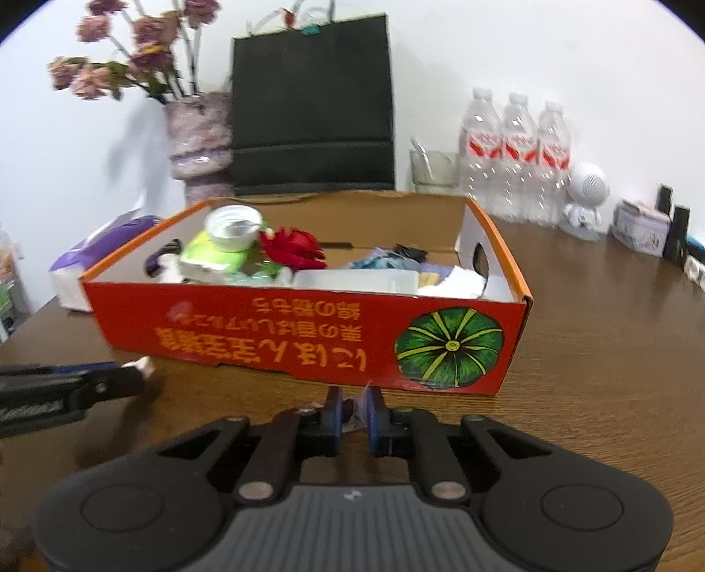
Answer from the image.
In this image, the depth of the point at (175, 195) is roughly 0.639 m.
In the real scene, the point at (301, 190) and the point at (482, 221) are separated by 0.305 m, point to point.
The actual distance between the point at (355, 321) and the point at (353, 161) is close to 0.350 m.
